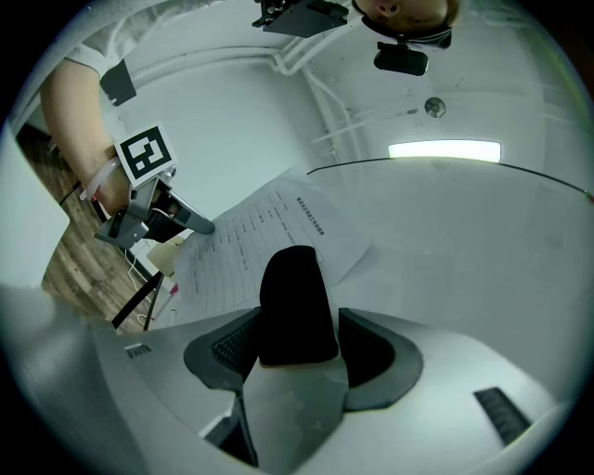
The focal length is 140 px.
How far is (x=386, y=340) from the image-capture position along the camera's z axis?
0.04 metres
